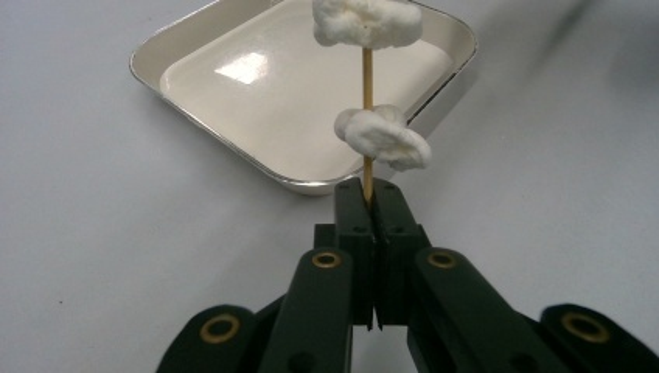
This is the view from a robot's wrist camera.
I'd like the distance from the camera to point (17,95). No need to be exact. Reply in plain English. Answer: Point (17,95) has a depth from the camera of 19cm.
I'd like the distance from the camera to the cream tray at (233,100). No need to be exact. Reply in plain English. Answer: The cream tray at (233,100) has a depth from the camera of 18cm.
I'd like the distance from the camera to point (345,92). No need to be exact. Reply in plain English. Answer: Point (345,92) has a depth from the camera of 19cm.
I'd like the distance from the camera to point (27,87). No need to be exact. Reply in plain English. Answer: Point (27,87) has a depth from the camera of 19cm.
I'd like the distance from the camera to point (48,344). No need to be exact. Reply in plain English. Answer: Point (48,344) has a depth from the camera of 12cm.
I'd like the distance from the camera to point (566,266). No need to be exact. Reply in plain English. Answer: Point (566,266) has a depth from the camera of 13cm.
